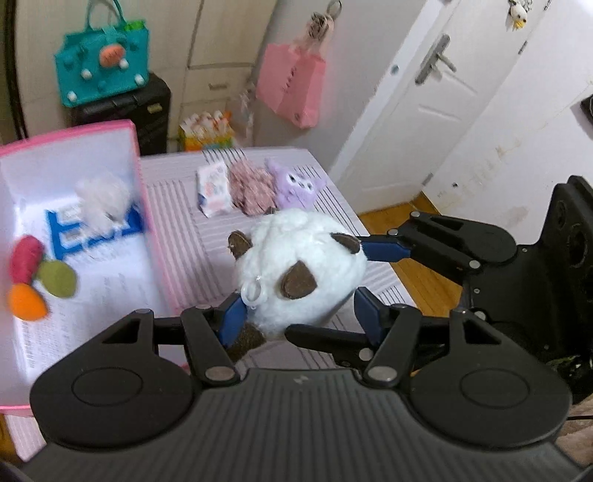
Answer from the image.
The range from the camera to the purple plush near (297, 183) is 0.423 meters.
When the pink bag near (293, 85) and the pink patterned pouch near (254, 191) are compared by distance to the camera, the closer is the pink patterned pouch.
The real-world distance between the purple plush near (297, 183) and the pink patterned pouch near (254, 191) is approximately 0.072 meters.
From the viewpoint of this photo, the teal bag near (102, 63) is 0.518 meters away.
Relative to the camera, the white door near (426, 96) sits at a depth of 0.918 meters.
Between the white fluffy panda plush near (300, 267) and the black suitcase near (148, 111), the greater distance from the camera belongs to the black suitcase.
